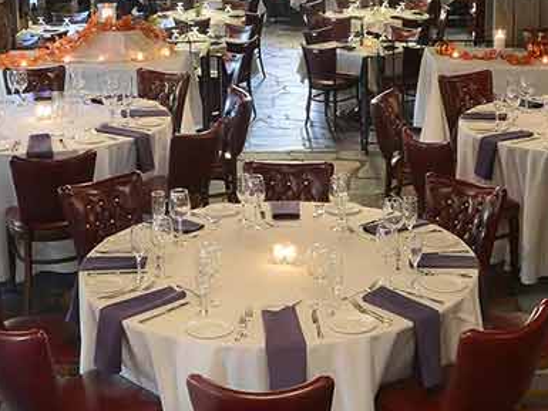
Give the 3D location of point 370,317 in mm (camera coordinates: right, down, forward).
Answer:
(388, 448, 4957)

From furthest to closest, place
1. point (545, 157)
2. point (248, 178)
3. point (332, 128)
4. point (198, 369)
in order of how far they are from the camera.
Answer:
point (332, 128), point (545, 157), point (248, 178), point (198, 369)

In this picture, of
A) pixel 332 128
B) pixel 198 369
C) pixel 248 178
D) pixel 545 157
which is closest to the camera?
pixel 198 369

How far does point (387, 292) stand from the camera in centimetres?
519

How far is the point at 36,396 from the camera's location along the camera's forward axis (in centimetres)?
486

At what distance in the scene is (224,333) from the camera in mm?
4831

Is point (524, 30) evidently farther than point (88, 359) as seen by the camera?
Yes

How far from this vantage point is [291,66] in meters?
15.9

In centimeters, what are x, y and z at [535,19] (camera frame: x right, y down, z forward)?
(265, -188, 1233)

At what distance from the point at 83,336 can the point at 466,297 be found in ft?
5.30

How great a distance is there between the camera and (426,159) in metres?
7.62

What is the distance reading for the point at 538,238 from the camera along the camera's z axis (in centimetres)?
774

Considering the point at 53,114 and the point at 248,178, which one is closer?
the point at 248,178

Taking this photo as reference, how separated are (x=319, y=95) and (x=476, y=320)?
28.7ft

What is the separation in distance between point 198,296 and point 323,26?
29.2ft

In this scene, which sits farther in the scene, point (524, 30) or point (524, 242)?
point (524, 30)

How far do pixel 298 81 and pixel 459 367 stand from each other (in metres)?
10.3

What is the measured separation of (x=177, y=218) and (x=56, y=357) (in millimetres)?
879

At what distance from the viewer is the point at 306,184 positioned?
684 centimetres

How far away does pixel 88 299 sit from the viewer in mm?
5260

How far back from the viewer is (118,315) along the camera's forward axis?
16.6 ft

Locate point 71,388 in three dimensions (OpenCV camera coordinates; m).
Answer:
(-0.83, 0.76, 5.26)

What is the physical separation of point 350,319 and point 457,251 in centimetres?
92
